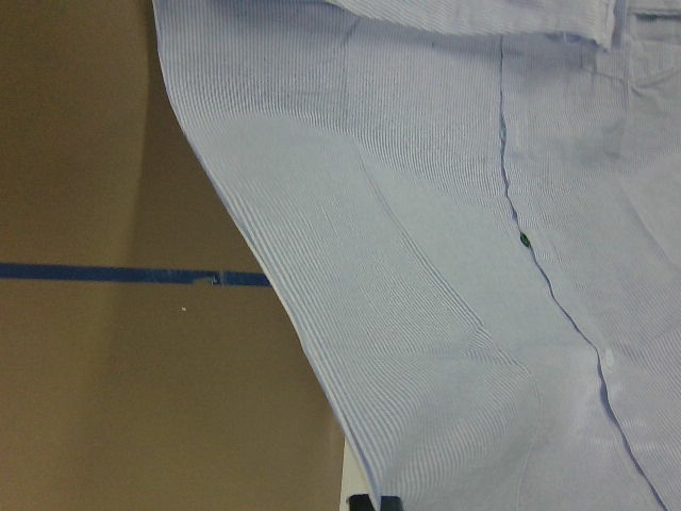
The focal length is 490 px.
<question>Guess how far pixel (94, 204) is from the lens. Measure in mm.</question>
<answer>327 millimetres</answer>
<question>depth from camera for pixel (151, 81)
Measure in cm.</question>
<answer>32.3 centimetres</answer>
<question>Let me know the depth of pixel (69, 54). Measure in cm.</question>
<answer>30.7 centimetres</answer>
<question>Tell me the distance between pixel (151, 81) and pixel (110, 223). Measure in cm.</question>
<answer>9.7 centimetres</answer>
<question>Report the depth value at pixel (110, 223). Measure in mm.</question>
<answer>331 millimetres</answer>
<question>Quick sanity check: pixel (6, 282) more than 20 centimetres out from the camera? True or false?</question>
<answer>True</answer>
